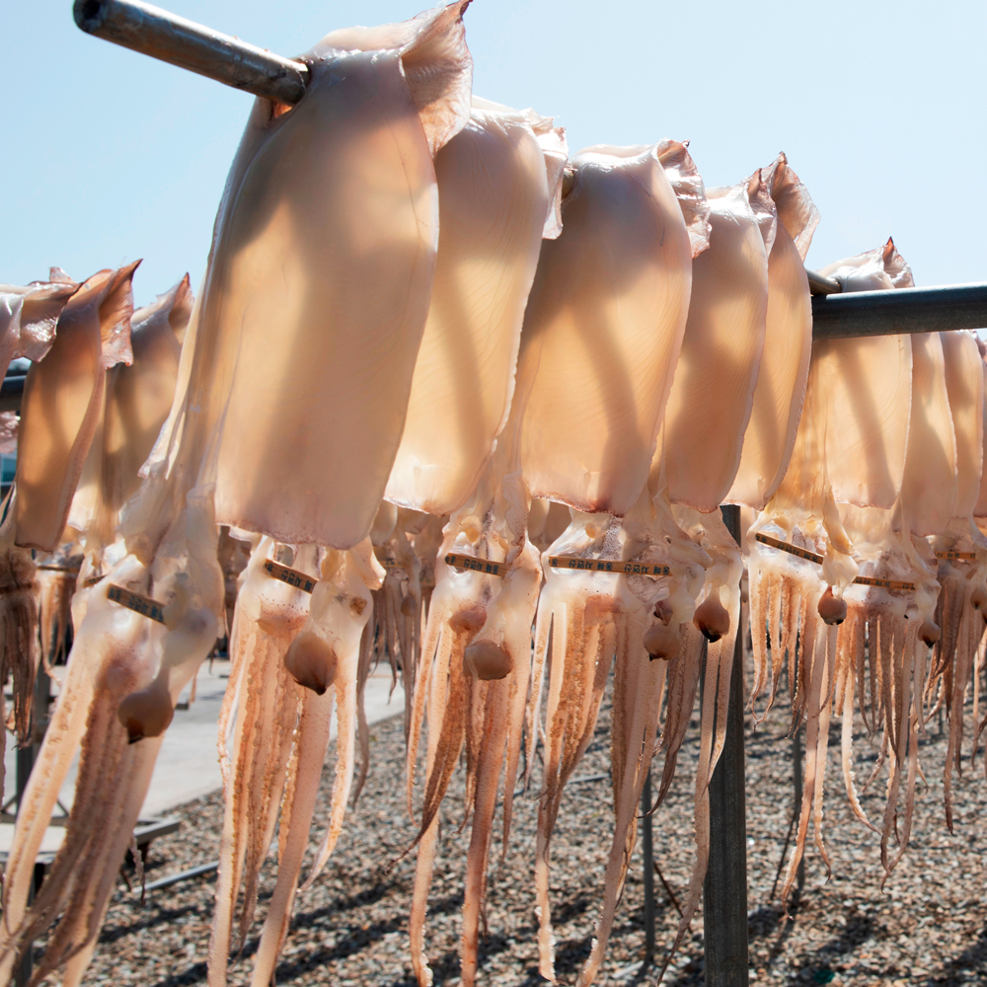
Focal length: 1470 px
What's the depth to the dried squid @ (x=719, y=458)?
980 mm
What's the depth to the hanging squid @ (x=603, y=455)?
929 mm
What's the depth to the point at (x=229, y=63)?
792 mm
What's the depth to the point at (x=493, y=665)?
865 mm
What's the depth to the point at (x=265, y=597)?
845 mm
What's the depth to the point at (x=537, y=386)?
944 mm
